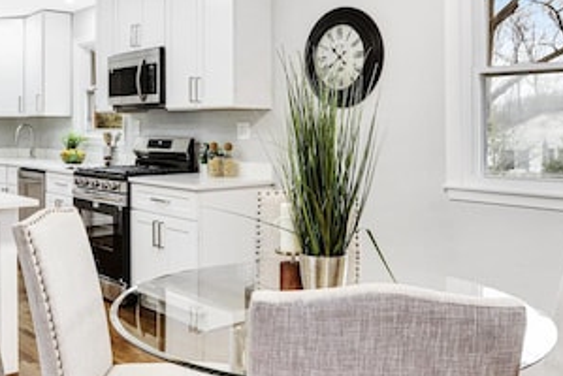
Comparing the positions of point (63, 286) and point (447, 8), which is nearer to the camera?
point (63, 286)

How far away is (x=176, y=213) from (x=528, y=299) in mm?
1984

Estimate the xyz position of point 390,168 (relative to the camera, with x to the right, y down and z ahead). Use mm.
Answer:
(565, -115, 3562)

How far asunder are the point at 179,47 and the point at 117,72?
0.74 m

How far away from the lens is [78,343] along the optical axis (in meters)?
1.77

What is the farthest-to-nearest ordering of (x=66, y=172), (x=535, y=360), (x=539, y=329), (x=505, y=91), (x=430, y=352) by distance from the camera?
(x=66, y=172), (x=505, y=91), (x=539, y=329), (x=535, y=360), (x=430, y=352)

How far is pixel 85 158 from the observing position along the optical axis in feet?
19.3

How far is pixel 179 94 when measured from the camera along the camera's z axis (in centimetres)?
437

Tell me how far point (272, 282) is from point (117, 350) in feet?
5.40

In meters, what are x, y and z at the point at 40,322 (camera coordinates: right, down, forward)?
(-0.61, 0.34, 1.62)

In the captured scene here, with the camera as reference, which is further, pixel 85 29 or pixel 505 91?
pixel 85 29

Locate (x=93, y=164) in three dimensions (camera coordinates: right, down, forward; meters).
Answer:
(-1.73, -0.21, 5.80)

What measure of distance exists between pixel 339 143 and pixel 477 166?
1782 millimetres

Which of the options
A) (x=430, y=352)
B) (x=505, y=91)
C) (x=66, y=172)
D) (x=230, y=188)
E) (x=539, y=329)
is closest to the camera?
(x=430, y=352)

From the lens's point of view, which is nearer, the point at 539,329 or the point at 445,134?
the point at 539,329

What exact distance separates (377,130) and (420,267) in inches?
29.4

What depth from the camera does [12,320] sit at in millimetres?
3107

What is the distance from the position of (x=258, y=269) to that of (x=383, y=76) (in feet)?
5.42

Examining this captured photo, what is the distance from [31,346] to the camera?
3.57 m

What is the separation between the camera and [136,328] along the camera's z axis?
1.74 metres

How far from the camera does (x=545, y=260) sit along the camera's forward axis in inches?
119

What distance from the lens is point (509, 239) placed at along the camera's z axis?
3132 millimetres

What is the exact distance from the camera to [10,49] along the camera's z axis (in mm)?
6233
